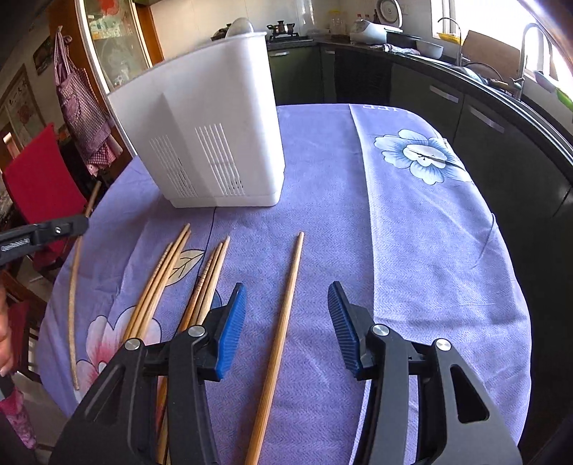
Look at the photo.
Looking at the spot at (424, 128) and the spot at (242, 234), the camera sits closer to the spot at (242, 234).
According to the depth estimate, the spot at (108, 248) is 21.8 cm from the camera.
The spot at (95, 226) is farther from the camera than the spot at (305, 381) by 13.5 cm.
